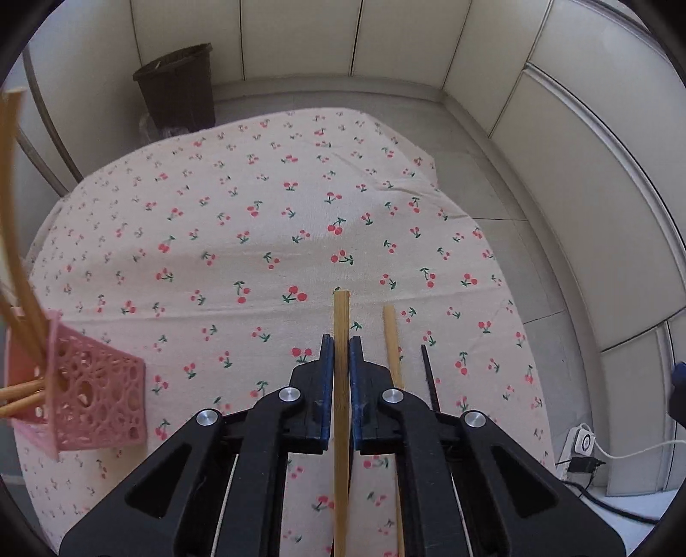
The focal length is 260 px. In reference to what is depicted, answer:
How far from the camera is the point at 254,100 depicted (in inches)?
31.48

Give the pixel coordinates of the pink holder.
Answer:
(97,399)

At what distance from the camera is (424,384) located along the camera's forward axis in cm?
17.4

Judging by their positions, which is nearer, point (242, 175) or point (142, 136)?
point (242, 175)

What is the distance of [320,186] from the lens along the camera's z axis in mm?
239

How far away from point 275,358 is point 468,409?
0.149 m

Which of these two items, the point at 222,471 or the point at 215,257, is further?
the point at 215,257

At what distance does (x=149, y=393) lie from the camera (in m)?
0.147

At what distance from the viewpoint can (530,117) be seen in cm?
49.4

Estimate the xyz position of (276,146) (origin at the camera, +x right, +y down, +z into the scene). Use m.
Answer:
(-0.075, -0.151, 0.265)

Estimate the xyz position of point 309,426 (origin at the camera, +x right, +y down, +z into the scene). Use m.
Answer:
(-0.010, 0.043, 0.068)

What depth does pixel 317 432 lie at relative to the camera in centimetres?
6.5

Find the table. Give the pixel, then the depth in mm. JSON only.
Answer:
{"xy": [266, 206], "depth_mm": 222}

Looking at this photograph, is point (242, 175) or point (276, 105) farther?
point (276, 105)

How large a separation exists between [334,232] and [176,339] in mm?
153

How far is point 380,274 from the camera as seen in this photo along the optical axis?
209mm

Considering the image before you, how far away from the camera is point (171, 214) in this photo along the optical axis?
20.9 cm

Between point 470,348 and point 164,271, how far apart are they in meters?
0.261

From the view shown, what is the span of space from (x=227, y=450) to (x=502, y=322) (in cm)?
22.6
